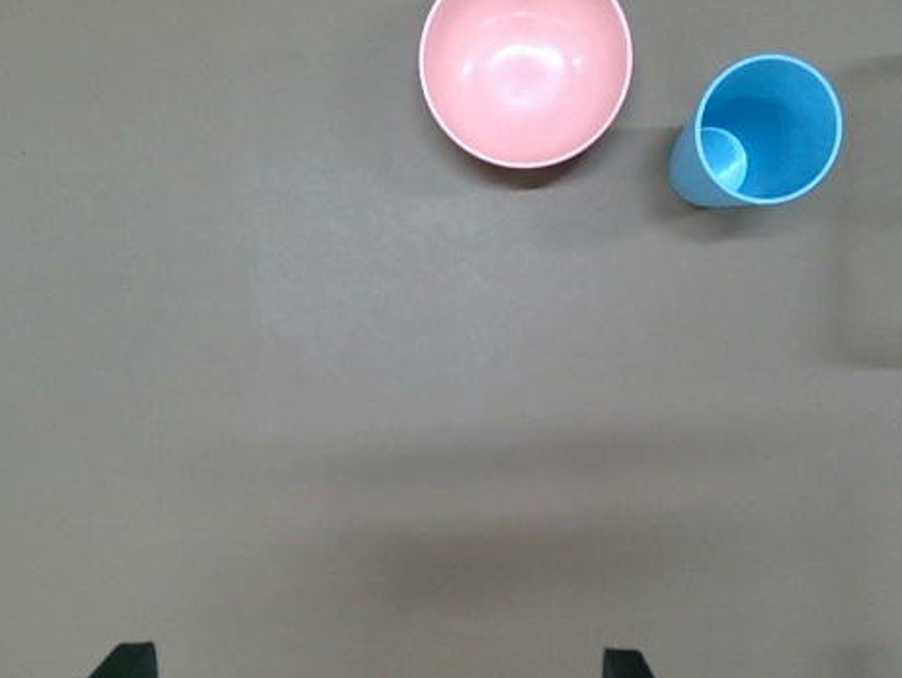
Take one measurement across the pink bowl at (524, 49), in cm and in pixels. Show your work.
True size ~ 13.6 cm
Edges: (420, 58), (631, 58)
Size in pixels = 631 - 420 = 211 px
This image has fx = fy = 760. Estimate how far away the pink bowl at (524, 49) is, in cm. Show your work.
Depth = focal length * true size / size in pixels = 760 * 13.6 / 211 = 49.0 cm
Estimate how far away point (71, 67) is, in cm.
53.8
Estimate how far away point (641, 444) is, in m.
0.55
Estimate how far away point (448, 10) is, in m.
0.49
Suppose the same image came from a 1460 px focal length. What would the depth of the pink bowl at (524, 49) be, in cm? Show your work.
Depth = focal length * true size / size in pixels = 1460 * 13.6 / 211 = 94.1 cm
